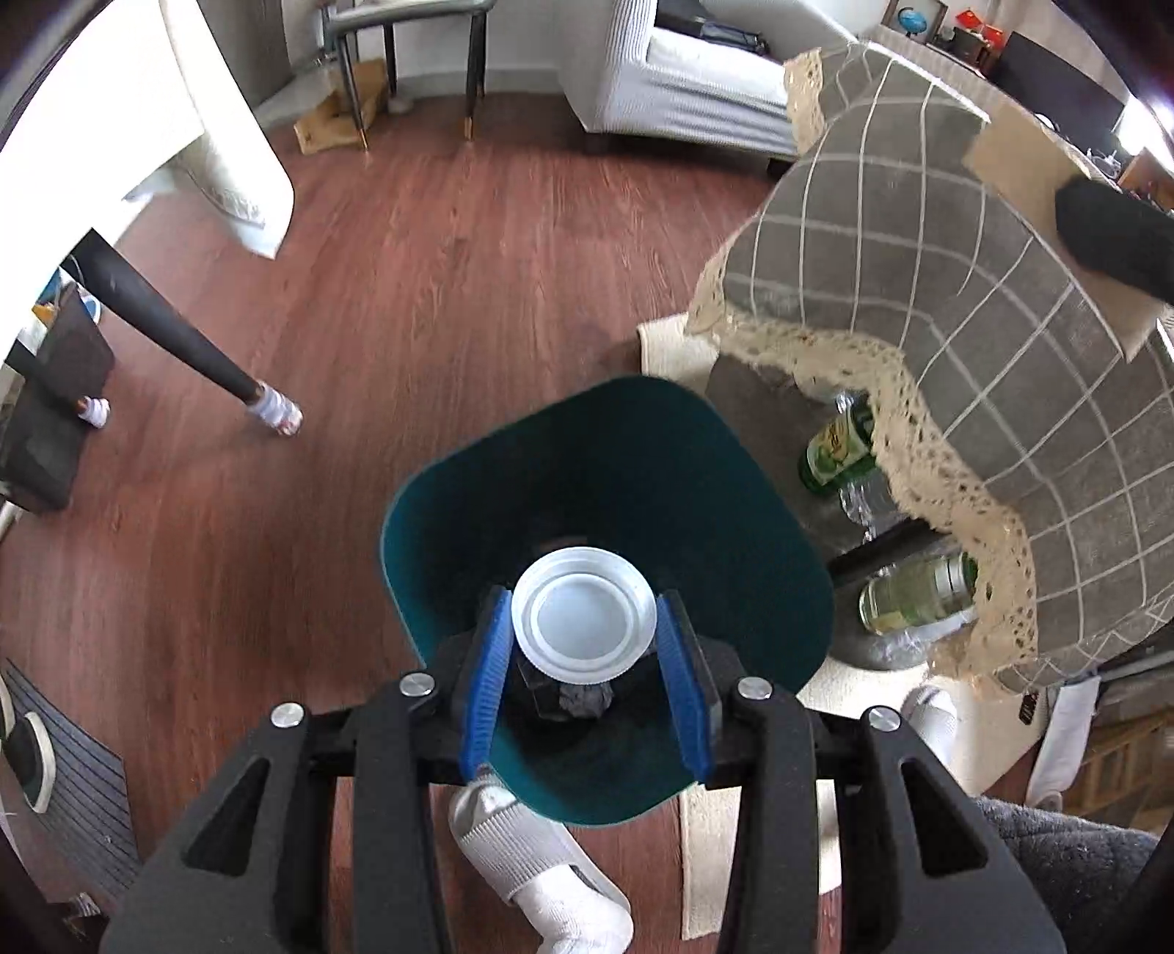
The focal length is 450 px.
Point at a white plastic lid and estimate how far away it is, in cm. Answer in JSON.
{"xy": [584, 624], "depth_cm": 11.7}
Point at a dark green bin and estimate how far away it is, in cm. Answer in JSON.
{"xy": [609, 478], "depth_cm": 39.4}
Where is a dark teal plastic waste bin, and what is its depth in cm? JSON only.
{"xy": [762, 514], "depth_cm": 27.8}
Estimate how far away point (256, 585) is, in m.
0.449
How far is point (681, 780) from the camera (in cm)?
19.7
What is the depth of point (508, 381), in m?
0.603
